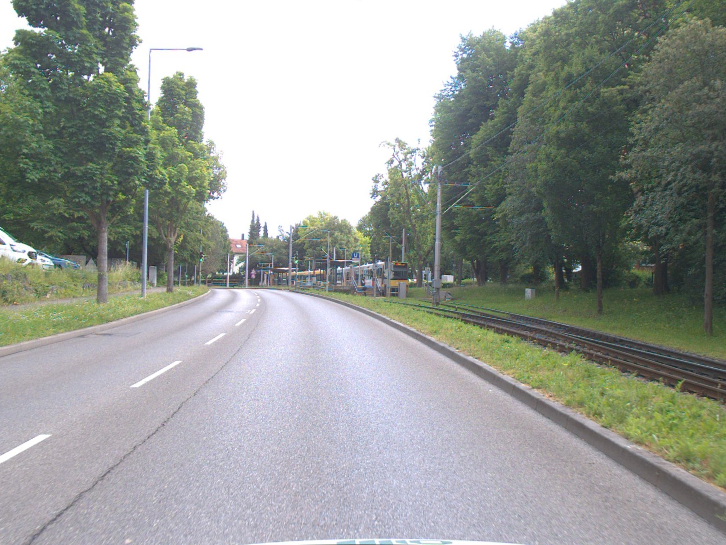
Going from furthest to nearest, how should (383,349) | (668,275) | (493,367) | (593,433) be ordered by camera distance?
(668,275) > (383,349) > (493,367) > (593,433)

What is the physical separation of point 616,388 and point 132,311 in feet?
59.7

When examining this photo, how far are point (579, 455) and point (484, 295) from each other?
50.6 meters

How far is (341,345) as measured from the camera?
50.3ft

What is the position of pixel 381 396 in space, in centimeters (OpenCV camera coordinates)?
(23, 145, 905)

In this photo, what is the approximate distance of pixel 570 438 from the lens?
669cm

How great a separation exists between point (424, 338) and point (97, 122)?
12.1 m

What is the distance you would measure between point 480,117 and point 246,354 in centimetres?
5133

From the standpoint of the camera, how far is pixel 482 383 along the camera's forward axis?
10.2 meters

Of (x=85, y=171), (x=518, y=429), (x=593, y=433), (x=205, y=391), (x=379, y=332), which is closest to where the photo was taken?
(x=593, y=433)

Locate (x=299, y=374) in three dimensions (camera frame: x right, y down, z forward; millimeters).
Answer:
(-948, 1456, 10947)

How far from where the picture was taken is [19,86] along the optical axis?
21.6m

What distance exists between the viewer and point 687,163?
25156mm

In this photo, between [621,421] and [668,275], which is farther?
[668,275]

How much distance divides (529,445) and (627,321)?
24973 millimetres

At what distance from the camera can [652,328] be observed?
2618cm

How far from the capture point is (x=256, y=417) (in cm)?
767

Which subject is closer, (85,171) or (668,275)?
(85,171)

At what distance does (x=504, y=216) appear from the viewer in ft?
166

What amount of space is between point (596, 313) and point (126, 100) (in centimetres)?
2260

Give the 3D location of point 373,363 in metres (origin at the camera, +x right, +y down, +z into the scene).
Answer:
(0.18, 1.47, 12.41)

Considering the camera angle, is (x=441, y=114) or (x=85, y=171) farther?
(x=441, y=114)

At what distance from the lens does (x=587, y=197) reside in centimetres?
3368
